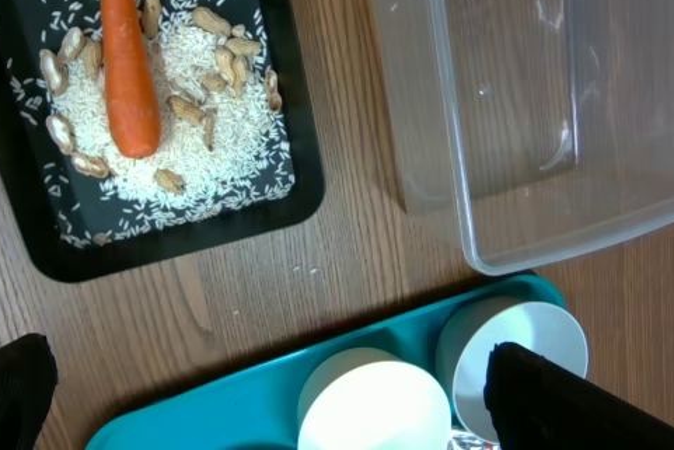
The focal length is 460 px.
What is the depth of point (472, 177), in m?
0.364
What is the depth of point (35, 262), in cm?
26.5
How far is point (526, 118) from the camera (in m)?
0.365
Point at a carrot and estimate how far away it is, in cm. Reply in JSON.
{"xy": [132, 101], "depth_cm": 26.9}
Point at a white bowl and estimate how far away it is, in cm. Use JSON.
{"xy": [372, 400], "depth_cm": 34.1}
